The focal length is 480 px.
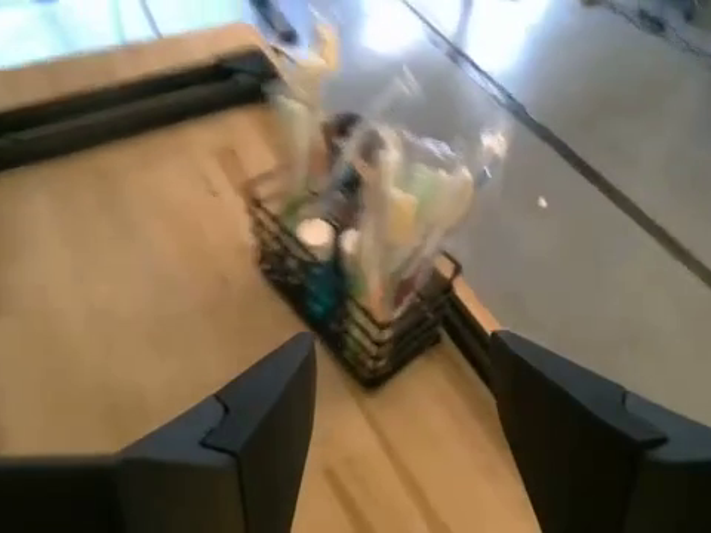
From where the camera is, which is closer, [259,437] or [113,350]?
[259,437]

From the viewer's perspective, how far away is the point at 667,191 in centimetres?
177.4

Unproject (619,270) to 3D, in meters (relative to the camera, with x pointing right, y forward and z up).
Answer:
(0.859, 1.535, -0.012)

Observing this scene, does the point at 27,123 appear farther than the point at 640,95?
No

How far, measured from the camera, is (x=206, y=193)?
0.48 meters

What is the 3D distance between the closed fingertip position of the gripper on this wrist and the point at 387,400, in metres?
0.27

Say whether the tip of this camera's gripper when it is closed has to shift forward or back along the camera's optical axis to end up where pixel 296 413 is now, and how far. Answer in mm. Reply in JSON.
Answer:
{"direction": "back", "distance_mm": 23}

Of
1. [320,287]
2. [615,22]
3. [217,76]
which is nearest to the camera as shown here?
[320,287]

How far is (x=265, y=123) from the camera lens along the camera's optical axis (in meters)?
0.55

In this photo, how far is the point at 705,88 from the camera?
2225 millimetres

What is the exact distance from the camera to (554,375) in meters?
0.08

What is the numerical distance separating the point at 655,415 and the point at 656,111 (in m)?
2.51

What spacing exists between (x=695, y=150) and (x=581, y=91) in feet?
1.77

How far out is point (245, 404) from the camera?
71mm

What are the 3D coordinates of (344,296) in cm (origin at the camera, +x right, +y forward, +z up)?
(-0.7, 31.7, -2.0)

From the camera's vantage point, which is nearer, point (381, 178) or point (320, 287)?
point (381, 178)

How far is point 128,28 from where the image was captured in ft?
7.14

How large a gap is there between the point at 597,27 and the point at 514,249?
68.32 inches

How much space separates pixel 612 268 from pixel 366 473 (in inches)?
57.85

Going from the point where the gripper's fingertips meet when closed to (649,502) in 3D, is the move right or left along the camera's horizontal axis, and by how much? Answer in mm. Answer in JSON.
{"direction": "right", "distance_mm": 22}

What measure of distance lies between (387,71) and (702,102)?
4.772ft

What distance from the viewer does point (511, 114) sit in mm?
2014

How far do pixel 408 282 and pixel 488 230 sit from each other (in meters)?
1.41

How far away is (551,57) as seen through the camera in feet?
7.61

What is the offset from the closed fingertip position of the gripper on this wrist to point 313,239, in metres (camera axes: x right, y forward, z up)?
(-0.040, 0.212, 0.037)

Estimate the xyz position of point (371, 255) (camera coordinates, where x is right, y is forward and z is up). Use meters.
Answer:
(0.009, 0.260, 0.006)

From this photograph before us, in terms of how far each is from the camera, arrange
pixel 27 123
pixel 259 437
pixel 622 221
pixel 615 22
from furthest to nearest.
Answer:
pixel 615 22 → pixel 622 221 → pixel 27 123 → pixel 259 437
